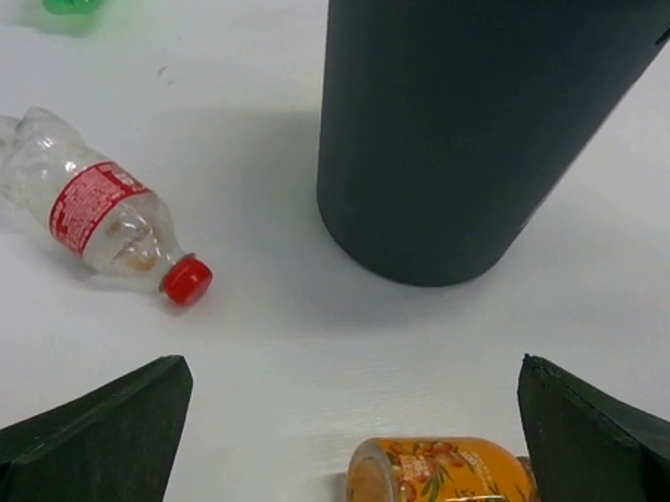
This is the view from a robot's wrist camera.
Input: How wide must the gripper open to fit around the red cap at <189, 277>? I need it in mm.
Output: 29 mm
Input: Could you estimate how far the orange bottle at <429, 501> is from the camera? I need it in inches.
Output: 10.7 in
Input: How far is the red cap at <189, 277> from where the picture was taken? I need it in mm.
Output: 352 mm
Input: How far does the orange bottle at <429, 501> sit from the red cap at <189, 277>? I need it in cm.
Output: 19.4 cm
